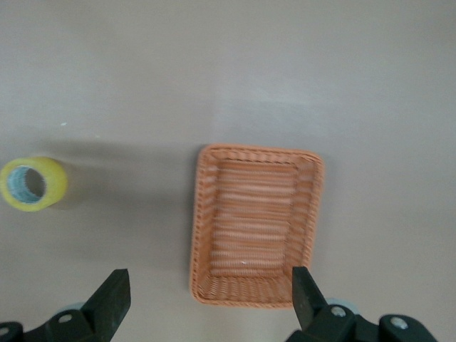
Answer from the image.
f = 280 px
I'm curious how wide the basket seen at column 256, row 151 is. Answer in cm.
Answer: Probably around 24.5 cm.
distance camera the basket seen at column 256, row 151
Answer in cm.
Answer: Looks like 54.1 cm.
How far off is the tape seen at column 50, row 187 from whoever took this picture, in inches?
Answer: Its depth is about 21.6 in.
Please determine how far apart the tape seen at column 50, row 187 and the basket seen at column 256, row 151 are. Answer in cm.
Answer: About 41.9 cm.
